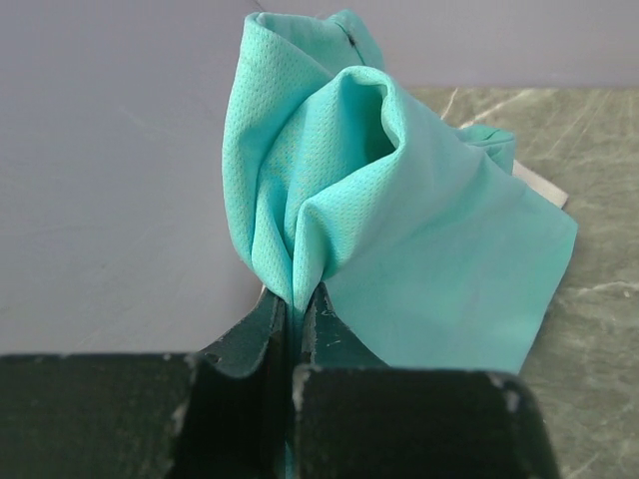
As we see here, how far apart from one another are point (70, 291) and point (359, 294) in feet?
0.796

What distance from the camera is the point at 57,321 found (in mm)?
286

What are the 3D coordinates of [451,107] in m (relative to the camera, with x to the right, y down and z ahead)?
(0.134, -0.135, 0.389)

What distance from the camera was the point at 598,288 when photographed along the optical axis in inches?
11.80

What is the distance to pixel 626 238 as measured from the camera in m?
0.297

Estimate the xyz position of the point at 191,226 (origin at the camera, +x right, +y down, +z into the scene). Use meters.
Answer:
(-0.120, -0.015, 0.370)

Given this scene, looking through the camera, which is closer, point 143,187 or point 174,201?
point 143,187

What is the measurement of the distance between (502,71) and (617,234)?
175 millimetres

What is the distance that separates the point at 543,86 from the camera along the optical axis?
354mm

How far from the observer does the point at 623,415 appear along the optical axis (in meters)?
0.278

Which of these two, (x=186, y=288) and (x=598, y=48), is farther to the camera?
(x=186, y=288)

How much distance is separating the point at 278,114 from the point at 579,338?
0.305 meters

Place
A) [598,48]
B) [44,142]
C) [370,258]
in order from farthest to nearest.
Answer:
[598,48] > [44,142] > [370,258]

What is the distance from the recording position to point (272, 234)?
0.115 meters

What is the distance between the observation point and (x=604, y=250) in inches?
11.89

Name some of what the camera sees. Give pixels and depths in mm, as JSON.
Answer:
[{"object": "teal t-shirt", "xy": [399, 230], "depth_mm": 150}]

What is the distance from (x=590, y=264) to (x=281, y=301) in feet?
0.966

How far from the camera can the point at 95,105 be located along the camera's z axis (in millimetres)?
277
